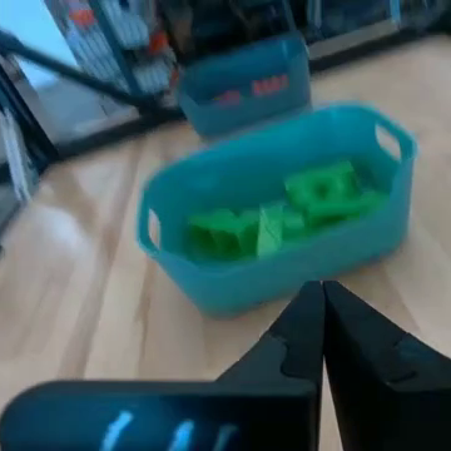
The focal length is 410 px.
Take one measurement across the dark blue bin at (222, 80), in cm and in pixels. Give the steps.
Physical size: about 17.8 cm
Edges: (181, 107), (307, 66)
Apparent size = sqrt((307 - 181)^2 + (107 - 66)^2) = 133 px
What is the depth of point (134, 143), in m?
0.681
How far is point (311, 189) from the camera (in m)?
0.361
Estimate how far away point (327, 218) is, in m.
0.330
